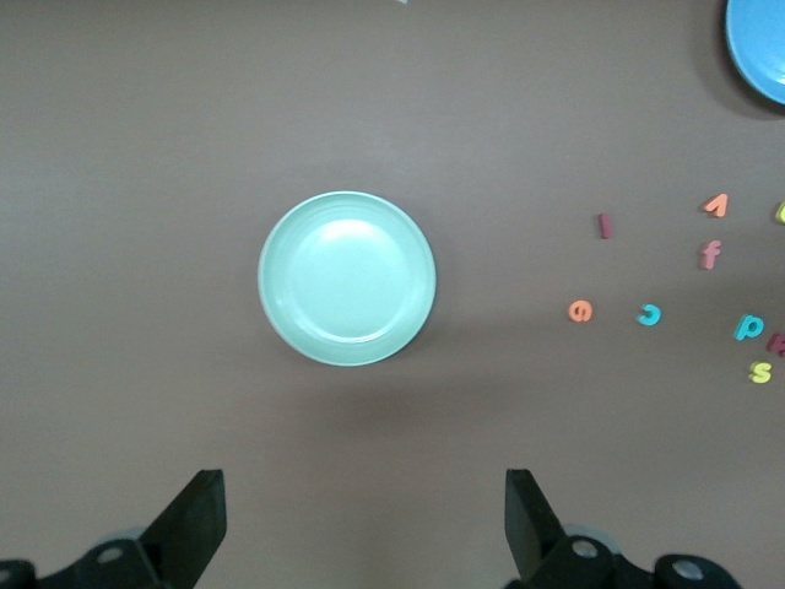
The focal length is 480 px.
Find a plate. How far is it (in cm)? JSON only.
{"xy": [347, 270], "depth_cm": 55.5}
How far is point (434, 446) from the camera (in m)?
0.58
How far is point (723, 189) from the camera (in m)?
0.54
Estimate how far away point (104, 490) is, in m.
0.60
